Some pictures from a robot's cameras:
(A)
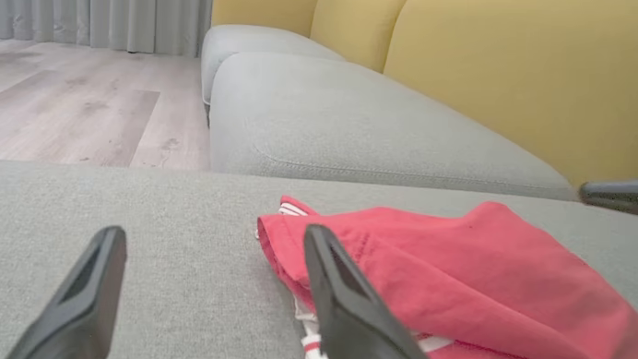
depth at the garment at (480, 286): 0.28 m
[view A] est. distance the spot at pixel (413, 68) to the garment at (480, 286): 1.33 m
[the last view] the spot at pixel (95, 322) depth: 0.07 m
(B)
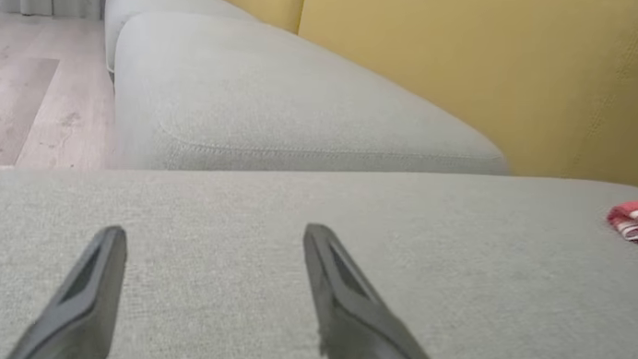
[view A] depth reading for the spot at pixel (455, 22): 1.33 m
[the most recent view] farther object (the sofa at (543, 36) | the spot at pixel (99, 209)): the sofa at (543, 36)
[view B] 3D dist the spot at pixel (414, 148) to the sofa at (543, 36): 0.29 m
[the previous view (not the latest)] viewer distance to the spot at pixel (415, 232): 0.30 m
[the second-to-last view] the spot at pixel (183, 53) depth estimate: 3.48 m
